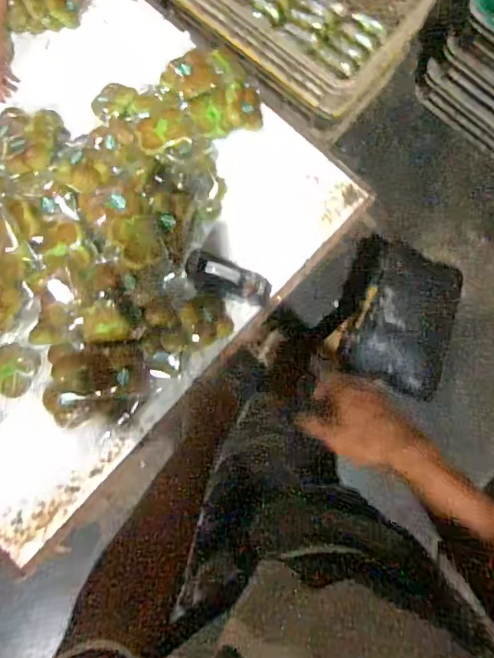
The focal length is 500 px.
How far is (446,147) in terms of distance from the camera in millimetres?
1534

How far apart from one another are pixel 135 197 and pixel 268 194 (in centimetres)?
35.4

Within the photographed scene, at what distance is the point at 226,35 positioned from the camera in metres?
1.256

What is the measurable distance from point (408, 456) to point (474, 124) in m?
1.318

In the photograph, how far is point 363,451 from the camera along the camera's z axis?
21.34 inches

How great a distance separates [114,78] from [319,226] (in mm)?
700

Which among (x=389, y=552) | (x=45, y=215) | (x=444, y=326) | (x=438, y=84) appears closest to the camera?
(x=389, y=552)

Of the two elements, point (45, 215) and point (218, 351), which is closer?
point (45, 215)

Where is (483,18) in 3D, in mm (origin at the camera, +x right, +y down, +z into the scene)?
(575, -757, 1129)

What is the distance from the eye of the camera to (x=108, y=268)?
114.4 cm

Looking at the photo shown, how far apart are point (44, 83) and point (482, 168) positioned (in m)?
1.323

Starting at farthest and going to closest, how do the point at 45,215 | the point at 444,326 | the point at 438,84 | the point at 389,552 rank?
the point at 438,84 → the point at 444,326 → the point at 45,215 → the point at 389,552

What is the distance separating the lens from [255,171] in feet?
4.148

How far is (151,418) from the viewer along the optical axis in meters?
1.230

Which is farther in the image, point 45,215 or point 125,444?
point 125,444

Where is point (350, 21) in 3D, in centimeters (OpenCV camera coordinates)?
(25.4, -75.4, 113.8)

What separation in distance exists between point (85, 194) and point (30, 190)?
12.1cm

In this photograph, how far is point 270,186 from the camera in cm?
127.6

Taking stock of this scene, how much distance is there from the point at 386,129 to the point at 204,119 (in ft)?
2.183

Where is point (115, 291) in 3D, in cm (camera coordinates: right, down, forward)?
(-29.3, -9.2, 112.4)

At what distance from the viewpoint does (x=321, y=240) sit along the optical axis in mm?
1273

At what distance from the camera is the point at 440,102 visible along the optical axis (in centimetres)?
145.4

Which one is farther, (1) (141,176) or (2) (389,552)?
(1) (141,176)
